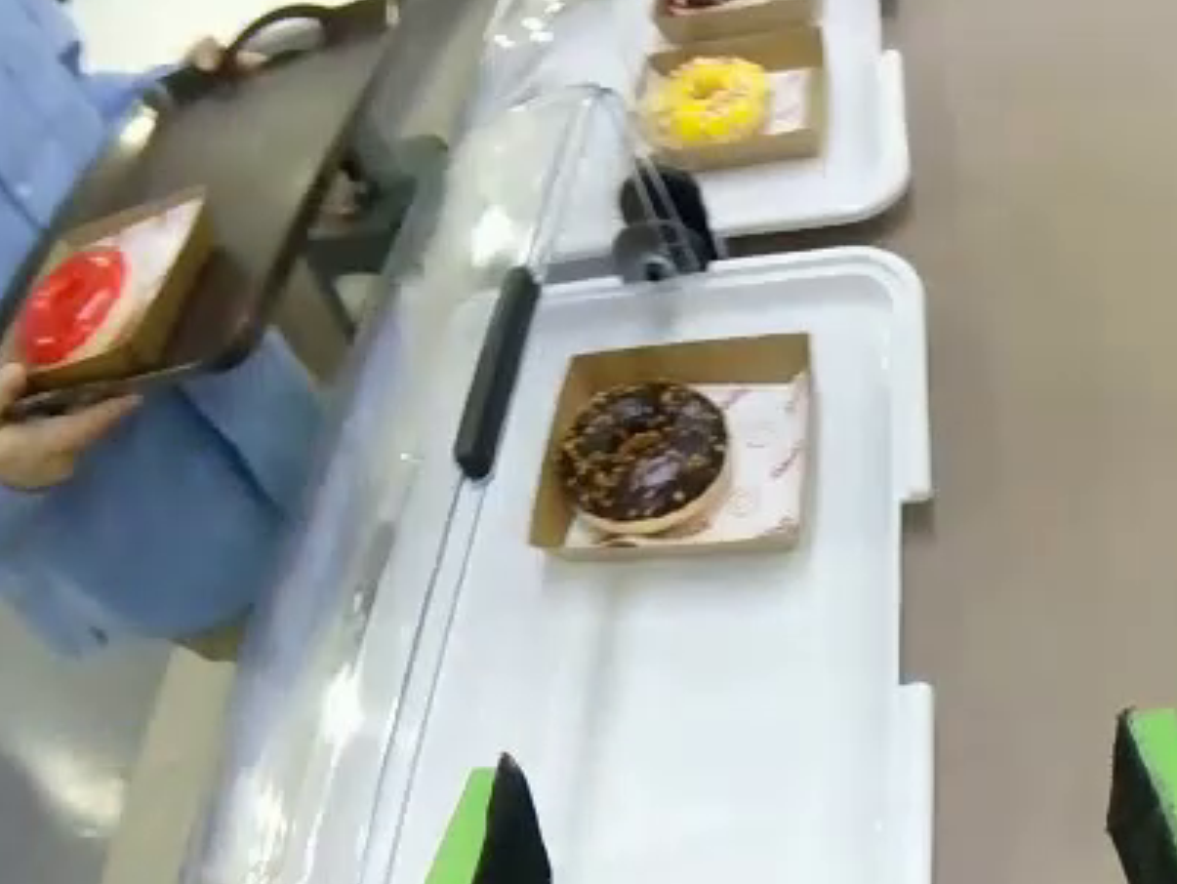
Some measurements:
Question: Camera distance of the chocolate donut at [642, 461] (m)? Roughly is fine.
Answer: Roughly 0.54 metres

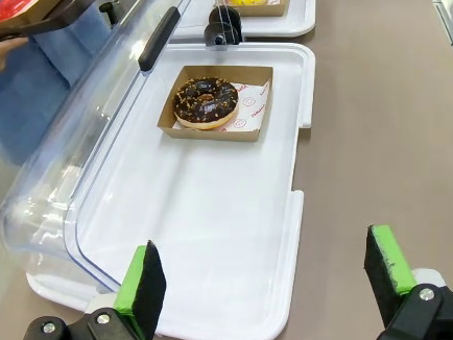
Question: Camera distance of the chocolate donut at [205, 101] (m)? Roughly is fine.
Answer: Roughly 0.53 metres

